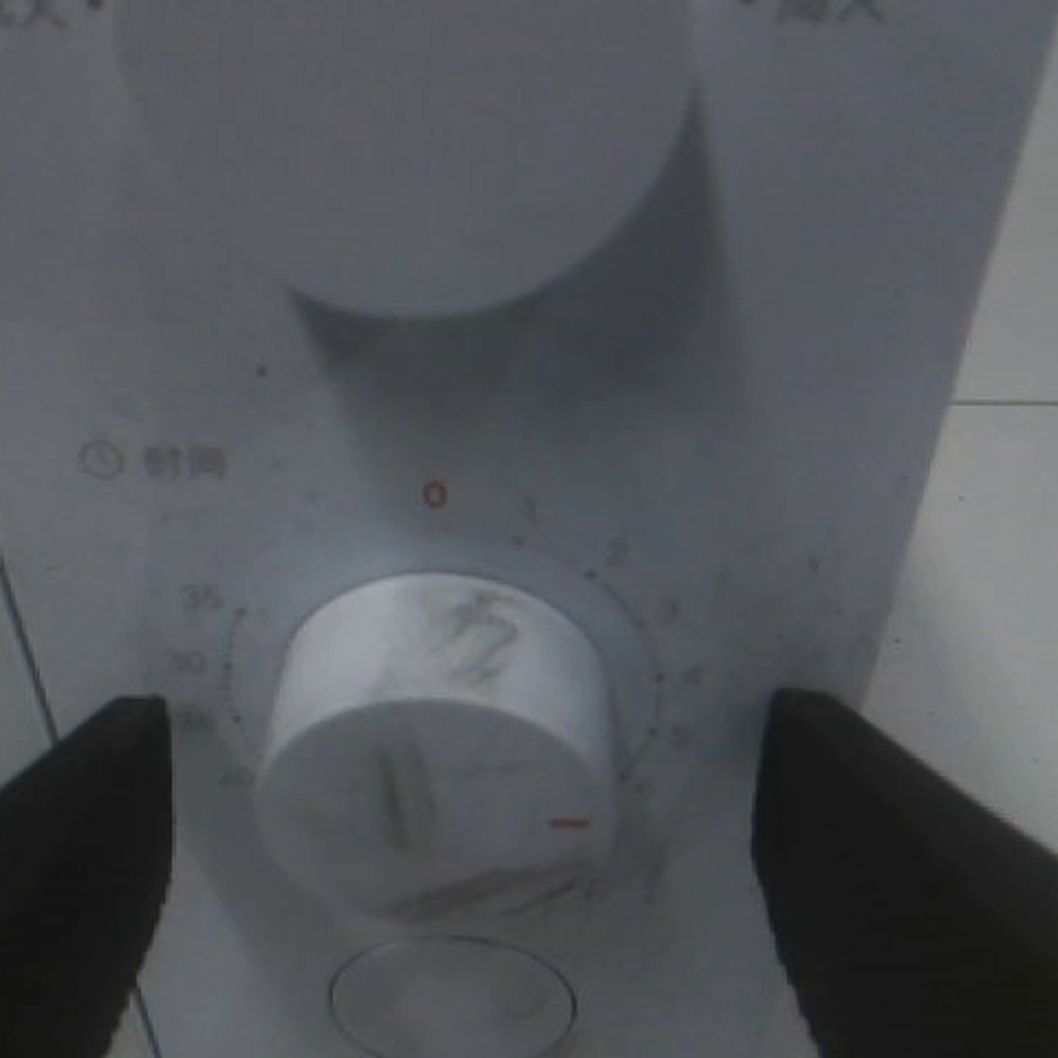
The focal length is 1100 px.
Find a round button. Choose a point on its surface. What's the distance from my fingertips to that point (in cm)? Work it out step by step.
Where the fingertips would meet: at (466, 771), depth ≈ 12.0 cm
Round button: at (455, 1006), depth ≈ 15.8 cm
Forward = object depth - fingertip depth = 15.8 - 12.0 = 3.8 cm
Right of the fingertips ≈ -0.2 cm
Down from the fingertips ≈ 4.3 cm
Distance = sqrt(forward^2 + right^2 + down^2) = sqrt(3.8^2 + (-0.2)^2 + 4.3^2) = 5.7 cm
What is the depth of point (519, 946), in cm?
14.9
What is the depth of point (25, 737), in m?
0.130
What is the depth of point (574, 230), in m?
0.074
